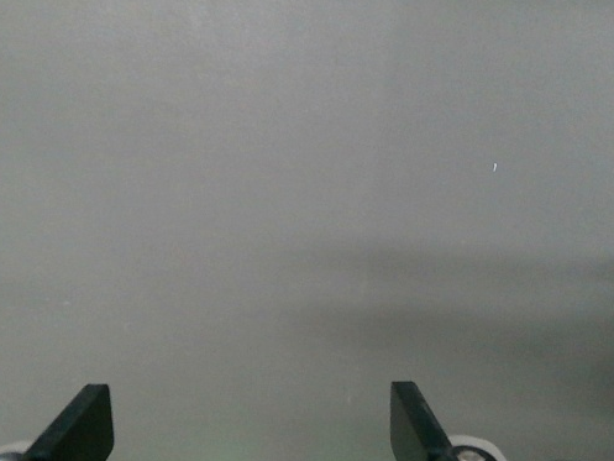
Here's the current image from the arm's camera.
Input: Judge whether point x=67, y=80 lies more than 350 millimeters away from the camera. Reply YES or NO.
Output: YES
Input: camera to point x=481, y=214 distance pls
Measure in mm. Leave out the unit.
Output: 559
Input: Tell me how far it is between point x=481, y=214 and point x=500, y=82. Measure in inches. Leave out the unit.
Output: 5.7
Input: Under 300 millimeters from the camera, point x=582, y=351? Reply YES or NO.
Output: NO
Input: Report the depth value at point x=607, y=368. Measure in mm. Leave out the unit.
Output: 597
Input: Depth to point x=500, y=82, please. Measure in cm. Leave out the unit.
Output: 52.6
